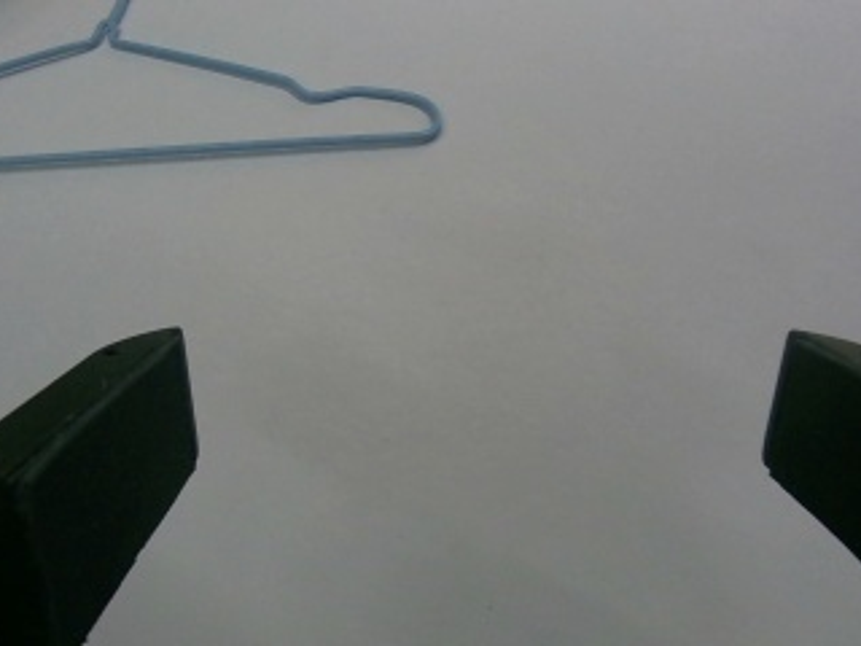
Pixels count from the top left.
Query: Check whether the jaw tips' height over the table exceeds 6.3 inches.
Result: No
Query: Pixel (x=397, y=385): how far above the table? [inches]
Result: Approx. 0.0 inches
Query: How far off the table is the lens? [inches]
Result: Approx. 7.3 inches
